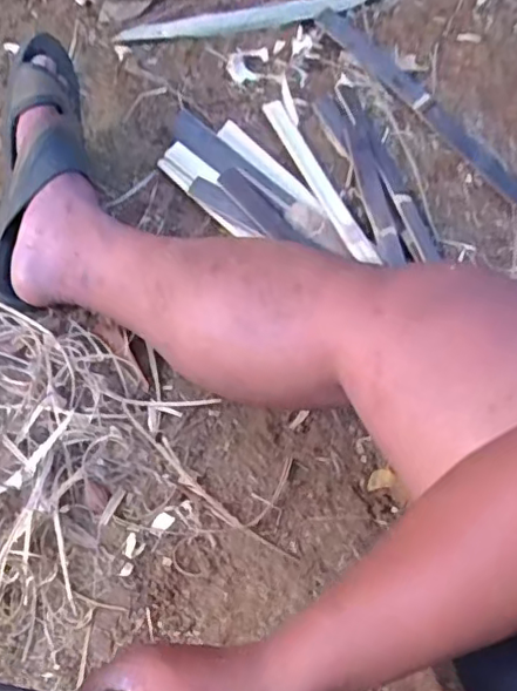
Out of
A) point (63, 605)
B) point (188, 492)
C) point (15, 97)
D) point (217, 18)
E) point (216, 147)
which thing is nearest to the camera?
point (63, 605)

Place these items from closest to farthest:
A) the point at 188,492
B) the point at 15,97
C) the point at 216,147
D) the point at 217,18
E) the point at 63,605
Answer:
1. the point at 63,605
2. the point at 188,492
3. the point at 15,97
4. the point at 216,147
5. the point at 217,18

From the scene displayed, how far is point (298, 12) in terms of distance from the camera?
0.92 metres

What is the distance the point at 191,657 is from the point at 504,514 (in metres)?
0.19

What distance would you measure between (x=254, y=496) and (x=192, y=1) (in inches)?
24.62

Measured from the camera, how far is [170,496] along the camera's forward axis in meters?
0.65

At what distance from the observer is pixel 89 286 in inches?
26.41

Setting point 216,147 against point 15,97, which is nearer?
point 15,97

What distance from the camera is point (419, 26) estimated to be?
3.000ft

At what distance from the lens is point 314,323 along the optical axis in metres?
0.54

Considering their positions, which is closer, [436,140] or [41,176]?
[41,176]

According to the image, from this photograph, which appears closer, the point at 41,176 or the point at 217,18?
the point at 41,176

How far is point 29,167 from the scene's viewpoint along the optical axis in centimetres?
70.1

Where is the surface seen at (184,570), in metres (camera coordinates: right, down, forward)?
(-0.073, 0.225, 0.616)

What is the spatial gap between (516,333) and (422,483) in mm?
115

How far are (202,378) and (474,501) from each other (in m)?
0.30

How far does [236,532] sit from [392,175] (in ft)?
1.45

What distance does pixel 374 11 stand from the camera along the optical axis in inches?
36.71

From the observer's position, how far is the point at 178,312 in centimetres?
58.6

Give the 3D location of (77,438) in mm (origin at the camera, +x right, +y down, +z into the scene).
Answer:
(-184, 97, 649)

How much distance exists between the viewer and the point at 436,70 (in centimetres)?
88.7

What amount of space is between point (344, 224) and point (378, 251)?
0.05 meters

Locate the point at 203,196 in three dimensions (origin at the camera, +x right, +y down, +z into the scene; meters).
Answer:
(-0.068, -0.152, 0.799)
